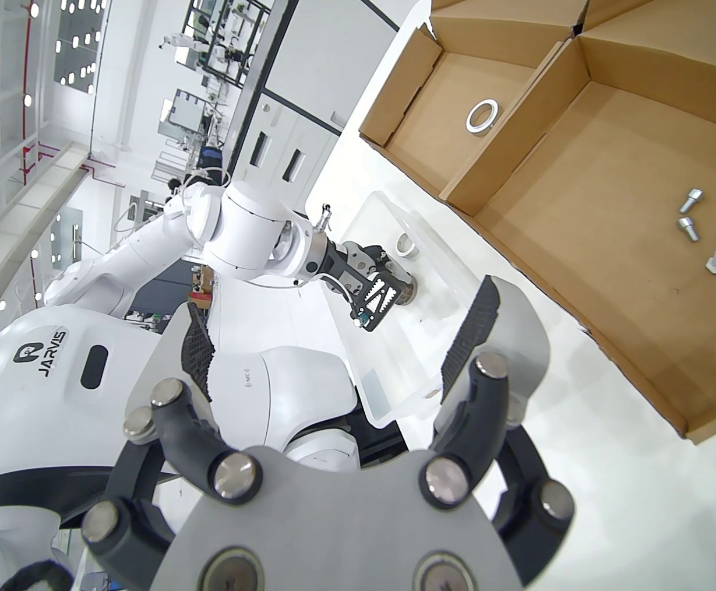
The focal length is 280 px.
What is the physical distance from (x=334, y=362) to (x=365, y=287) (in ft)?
1.123

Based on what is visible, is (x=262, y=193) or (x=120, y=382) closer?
(x=262, y=193)

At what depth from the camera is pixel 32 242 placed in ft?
13.815

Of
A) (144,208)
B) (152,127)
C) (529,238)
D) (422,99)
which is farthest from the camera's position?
(144,208)

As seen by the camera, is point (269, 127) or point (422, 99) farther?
point (269, 127)

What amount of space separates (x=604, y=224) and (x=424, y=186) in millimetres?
227

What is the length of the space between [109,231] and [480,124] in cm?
728.5

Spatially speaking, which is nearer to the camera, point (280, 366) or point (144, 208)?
point (280, 366)

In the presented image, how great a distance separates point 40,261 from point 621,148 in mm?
7706

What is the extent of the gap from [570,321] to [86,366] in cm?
59.2

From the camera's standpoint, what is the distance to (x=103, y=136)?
15.104 ft

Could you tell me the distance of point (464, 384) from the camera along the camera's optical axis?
0.080 m

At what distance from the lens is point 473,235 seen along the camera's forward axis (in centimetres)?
39.9

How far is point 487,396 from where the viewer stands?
0.235 ft

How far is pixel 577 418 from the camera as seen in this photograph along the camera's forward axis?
0.273m

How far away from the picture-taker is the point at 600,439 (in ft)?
0.838

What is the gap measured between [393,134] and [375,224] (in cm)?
24.9

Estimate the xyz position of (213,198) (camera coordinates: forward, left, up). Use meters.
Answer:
(0.290, 0.160, 0.105)

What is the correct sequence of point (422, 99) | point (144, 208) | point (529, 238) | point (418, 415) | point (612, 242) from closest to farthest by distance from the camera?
point (612, 242)
point (529, 238)
point (418, 415)
point (422, 99)
point (144, 208)

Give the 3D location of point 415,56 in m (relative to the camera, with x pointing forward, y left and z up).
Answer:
(0.501, -0.106, 0.452)

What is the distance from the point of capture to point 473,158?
338 mm

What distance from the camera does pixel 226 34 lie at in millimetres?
3143

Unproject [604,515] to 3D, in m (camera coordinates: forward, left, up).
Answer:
(0.240, -0.221, -0.198)
